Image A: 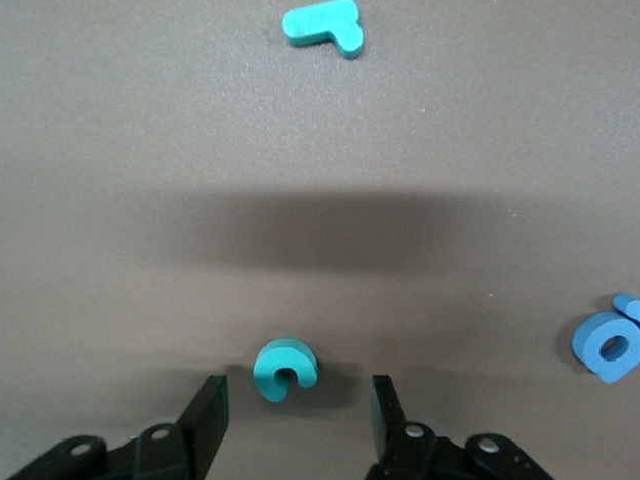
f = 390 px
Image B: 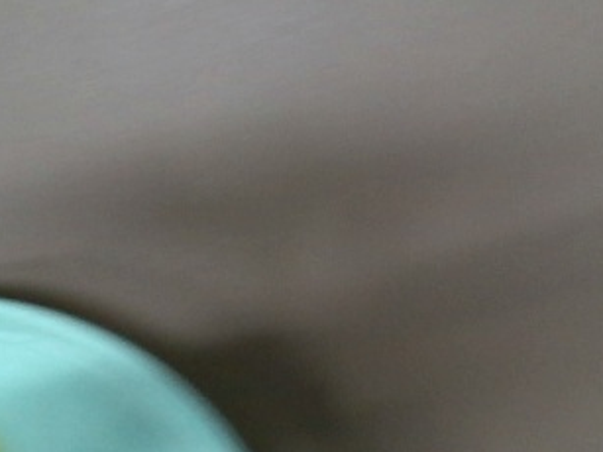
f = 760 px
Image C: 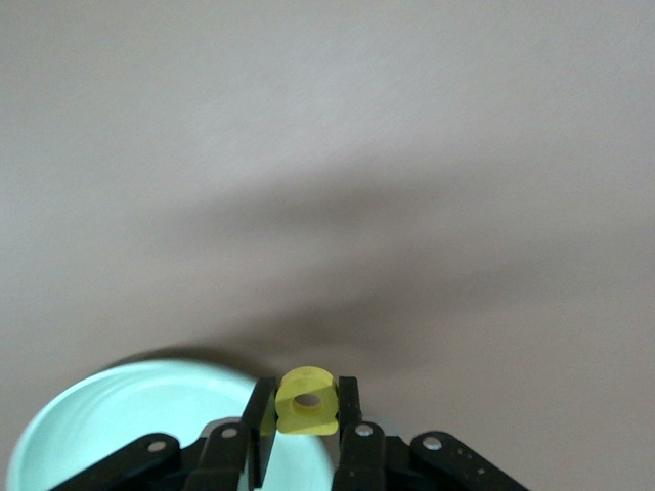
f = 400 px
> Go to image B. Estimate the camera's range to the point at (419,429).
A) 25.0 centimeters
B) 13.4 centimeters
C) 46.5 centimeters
A
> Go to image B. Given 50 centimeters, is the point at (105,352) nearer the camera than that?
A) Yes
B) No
A
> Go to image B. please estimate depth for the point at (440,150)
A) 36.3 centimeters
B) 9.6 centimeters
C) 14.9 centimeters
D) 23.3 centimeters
D
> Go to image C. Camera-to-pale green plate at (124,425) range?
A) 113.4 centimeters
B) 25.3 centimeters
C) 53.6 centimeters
B
